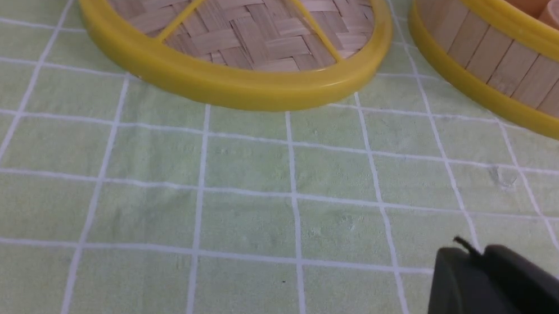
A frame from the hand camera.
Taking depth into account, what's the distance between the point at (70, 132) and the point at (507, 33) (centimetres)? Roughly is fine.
I get 26 cm.
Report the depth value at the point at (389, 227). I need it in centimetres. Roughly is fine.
Depth: 26 cm.
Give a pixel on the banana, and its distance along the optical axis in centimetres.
I don't see a banana.
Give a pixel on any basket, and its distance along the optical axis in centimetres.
(509, 69), 33 cm
